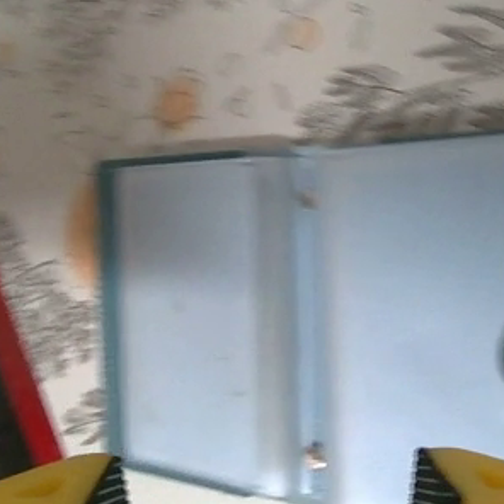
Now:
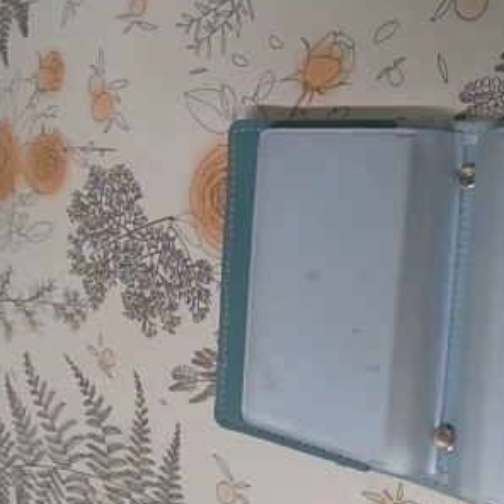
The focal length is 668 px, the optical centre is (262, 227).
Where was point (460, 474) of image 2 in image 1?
[331, 490]
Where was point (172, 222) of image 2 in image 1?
[53, 265]
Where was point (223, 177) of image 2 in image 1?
[94, 218]
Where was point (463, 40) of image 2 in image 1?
[298, 68]
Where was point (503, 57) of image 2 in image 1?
[331, 81]
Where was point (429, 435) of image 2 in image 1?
[299, 454]
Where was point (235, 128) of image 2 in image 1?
[101, 168]
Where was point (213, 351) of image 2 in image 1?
[101, 391]
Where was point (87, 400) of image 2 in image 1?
out of view
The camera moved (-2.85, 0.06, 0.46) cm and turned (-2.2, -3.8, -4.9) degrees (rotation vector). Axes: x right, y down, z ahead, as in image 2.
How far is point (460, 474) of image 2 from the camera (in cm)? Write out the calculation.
Match in image 1: (331, 490)
Lens distortion: small
With the camera's turn undone = (331, 490) rotated by (2.2, 3.8, 4.9) degrees = (353, 470)
Disparity in x = 353 − 460 = -107 px
Pixels from centre = 353 − 262 = 91 px
Depth = (focal length × move right − pixels from centre × move ahead) / disparity = (668 × (-2.85) − 91 × 0.46) / (-107) = (-1903.8 − 41.86) / (-107) = -1945.66 / (-107) = 18.2 cm
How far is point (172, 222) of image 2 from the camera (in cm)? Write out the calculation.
Match in image 1: (53, 265)
Lens distortion: small
With the camera's turn undone = (53, 265) rotated by (2.2, 3.8, 4.9) degrees = (100, 223)
Disparity in x = 100 − 172 = -72 px
Pixels from centre = 100 − 262 = -162 px
Depth = (focal length × move right − pixels from centre × move ahead) / disparity = (668 × (-2.85) − (-162) × 0.46) / (-72) = (-1903.8 − (-74.52)) / (-72) = -1829.28 / (-72) = 25.4 cm
